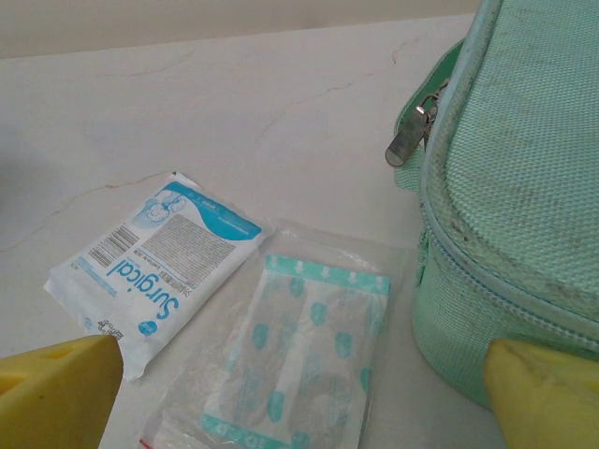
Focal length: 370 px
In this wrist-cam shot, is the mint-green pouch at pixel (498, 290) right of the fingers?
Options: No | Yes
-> Yes
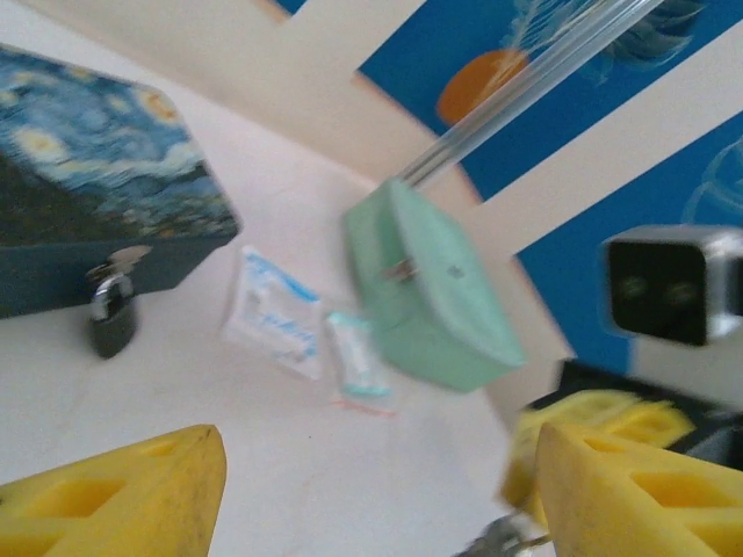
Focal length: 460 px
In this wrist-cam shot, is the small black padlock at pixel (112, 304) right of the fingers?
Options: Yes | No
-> No
